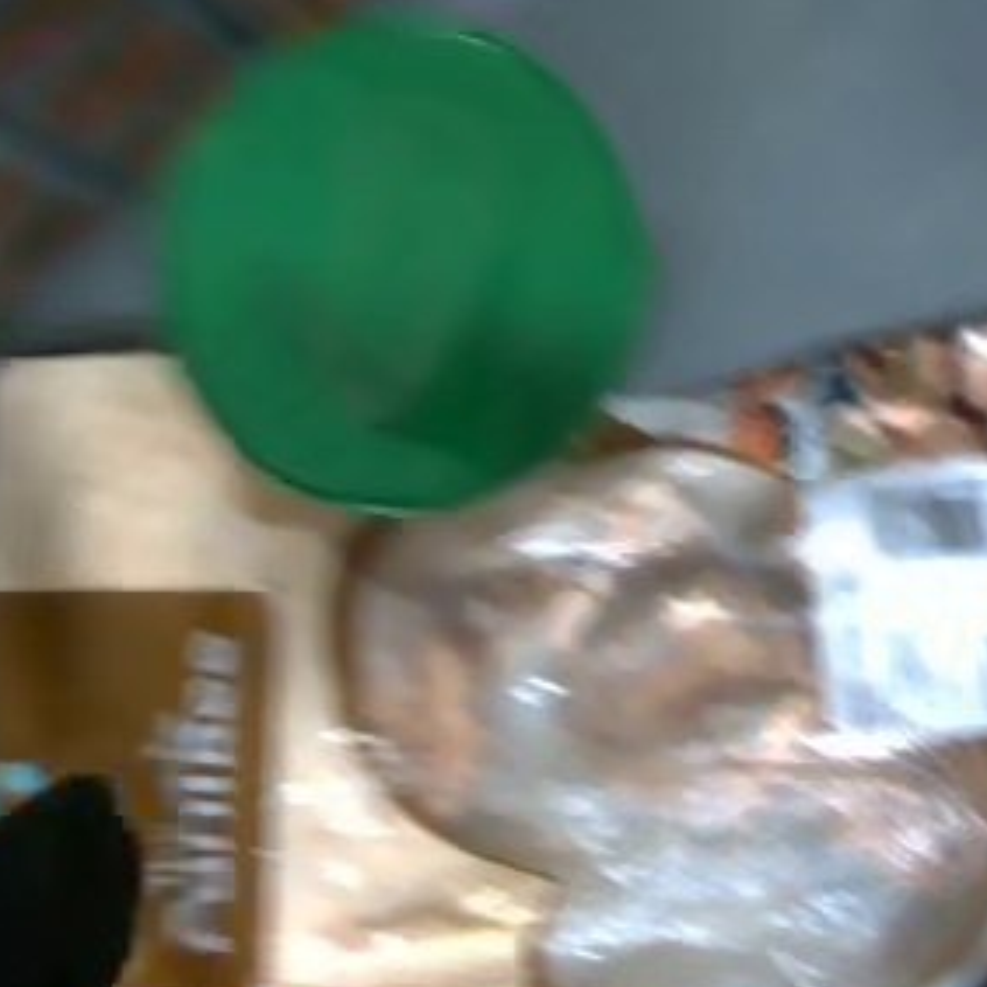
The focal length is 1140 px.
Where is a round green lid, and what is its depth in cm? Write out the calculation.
Position in the image: (411, 264)
Opposite edges: (291, 48), (507, 480)
Size in pixels = sqrt((507 - 291)^2 + (480 - 48)^2) = 483 px
Real size: about 6.3 cm
Distance from the camera = focal length * real size / size in pixels = 1140 * 6.3 / 483 = 14.9 cm
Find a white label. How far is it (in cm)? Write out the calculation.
Position in the image: (908, 526)
Opposite edges: (903, 468), (927, 732)
Size in pixels = sqrt((927 - 903)^2 + (732 - 468)^2) = 265 px
Real size: about 4.8 cm
Distance from the camera = focal length * real size / size in pixels = 1140 * 4.8 / 265 = 20.6 cm
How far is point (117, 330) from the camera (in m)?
0.228
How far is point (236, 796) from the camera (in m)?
0.194
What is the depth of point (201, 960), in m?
0.193
